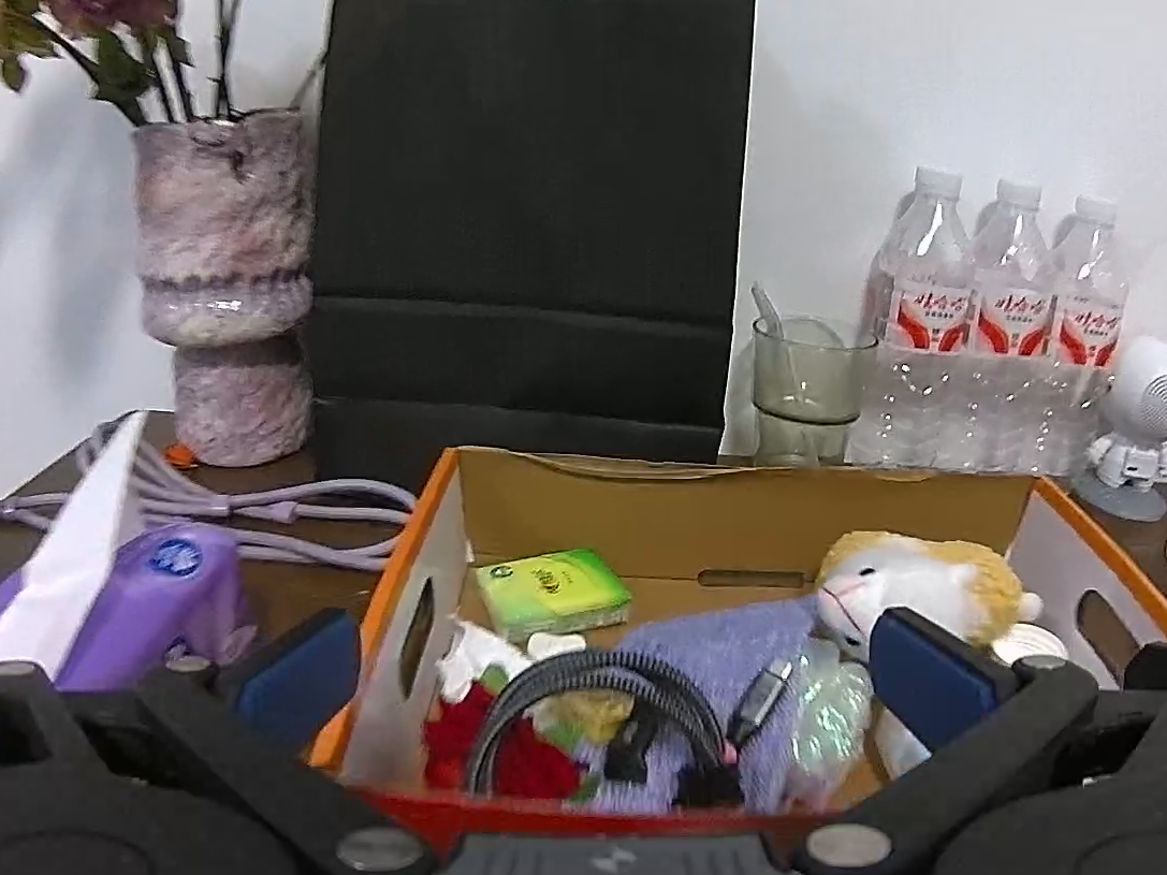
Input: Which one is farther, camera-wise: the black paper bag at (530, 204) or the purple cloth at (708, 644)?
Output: the black paper bag
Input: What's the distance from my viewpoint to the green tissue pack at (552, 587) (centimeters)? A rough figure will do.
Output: around 38 centimetres
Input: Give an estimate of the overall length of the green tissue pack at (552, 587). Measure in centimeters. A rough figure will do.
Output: around 7 centimetres
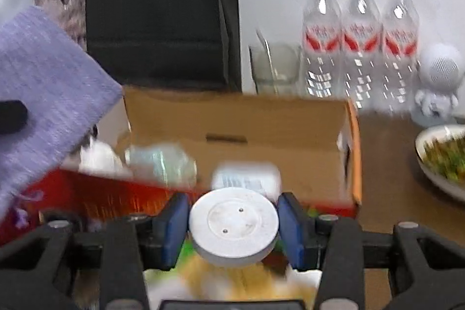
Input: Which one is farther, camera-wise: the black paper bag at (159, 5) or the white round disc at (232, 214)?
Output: the black paper bag
